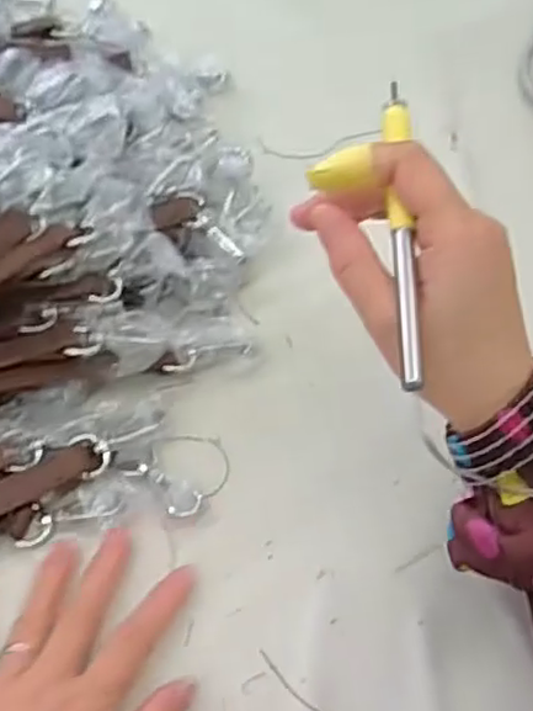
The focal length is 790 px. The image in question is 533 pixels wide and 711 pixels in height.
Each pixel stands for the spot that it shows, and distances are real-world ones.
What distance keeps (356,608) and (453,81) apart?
0.39m

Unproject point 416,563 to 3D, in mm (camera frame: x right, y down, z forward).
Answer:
(74, 103, 377)

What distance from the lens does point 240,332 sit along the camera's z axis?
17.65 inches

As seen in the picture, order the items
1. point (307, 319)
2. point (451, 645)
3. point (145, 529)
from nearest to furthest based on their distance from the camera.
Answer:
point (451, 645) < point (145, 529) < point (307, 319)

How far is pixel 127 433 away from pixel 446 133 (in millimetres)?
315

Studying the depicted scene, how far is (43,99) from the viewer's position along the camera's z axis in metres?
0.46

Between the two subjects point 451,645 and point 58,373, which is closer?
point 451,645

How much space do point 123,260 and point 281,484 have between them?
145 mm

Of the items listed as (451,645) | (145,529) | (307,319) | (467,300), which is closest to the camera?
(467,300)

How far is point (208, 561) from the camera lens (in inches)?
15.13

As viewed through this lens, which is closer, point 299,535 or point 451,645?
point 451,645

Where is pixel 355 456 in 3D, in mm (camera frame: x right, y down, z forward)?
(48, 55, 417)

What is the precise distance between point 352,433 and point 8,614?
19.5cm

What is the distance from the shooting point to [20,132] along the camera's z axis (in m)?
0.42

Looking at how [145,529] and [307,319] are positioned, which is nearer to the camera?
[145,529]

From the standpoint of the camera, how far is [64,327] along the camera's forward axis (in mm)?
408

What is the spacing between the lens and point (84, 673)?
1.095ft

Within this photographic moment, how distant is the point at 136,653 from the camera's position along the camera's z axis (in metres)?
0.35

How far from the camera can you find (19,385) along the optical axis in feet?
1.33

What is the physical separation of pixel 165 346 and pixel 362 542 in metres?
0.15

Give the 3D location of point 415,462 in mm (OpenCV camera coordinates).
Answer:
(79, 58, 410)

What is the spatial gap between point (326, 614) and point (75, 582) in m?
0.12

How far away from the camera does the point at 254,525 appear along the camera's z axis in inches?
15.58
